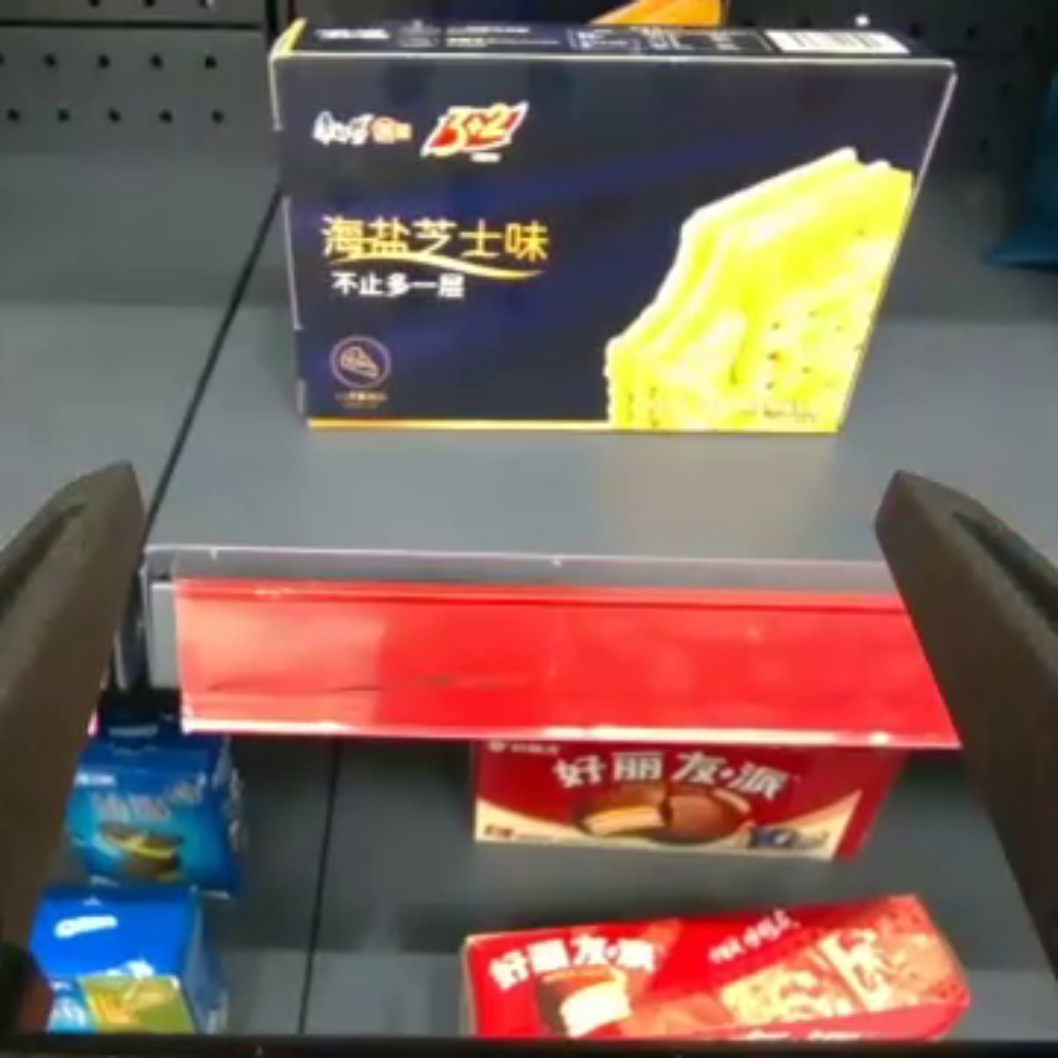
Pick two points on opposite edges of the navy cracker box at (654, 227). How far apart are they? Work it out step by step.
True size ~ 16.5 cm
Edge pixels: (287, 223), (901, 231)
Size in pixels = sqrt((901 - 287)**2 + (231 - 223)**2) = 614 px
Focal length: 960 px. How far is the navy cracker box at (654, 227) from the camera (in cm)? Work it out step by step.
Distance from the camera = focal length * true size / size in pixels = 960 * 16.5 / 614 = 25.8 cm
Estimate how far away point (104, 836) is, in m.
0.587
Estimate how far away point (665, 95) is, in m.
0.233
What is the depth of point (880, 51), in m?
0.234
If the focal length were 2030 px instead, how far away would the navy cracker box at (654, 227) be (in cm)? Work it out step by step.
Distance from the camera = focal length * true size / size in pixels = 2030 * 16.5 / 614 = 54.6 cm
